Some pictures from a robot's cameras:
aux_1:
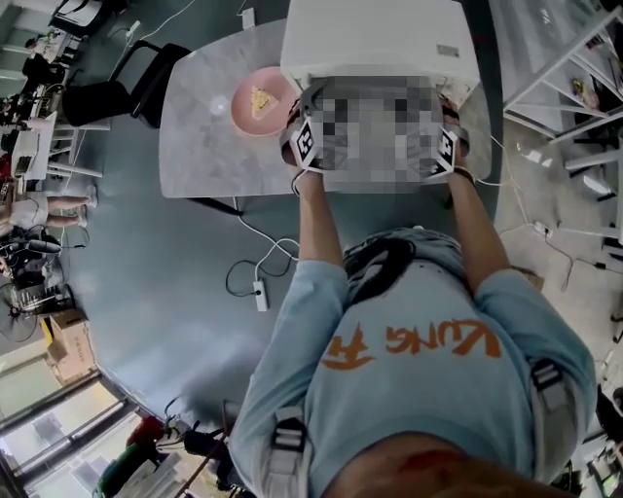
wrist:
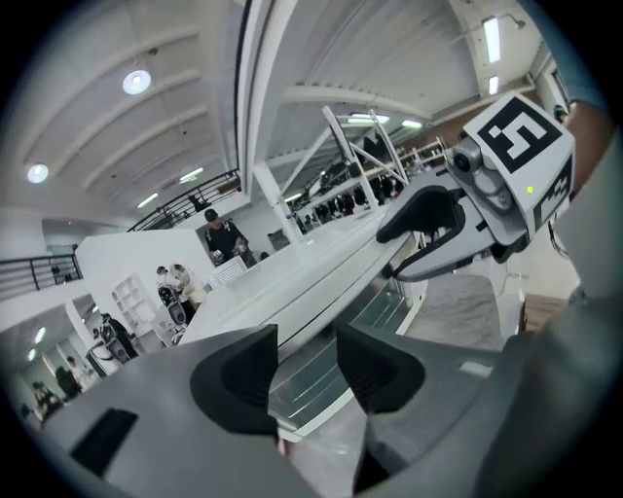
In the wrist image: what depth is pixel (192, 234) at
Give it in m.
Roughly 2.88 metres from the viewpoint.
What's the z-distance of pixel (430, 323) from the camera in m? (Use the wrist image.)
I'd say 0.26 metres.
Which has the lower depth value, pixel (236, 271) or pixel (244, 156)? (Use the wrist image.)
Closer: pixel (236, 271)
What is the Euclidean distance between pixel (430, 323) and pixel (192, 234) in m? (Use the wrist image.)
Straight line: 4.02 metres.
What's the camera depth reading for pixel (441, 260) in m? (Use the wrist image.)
Around 0.10 metres.
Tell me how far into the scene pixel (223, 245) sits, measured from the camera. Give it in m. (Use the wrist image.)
2.05 metres from the camera.
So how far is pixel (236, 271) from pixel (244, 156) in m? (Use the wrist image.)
2.36 metres
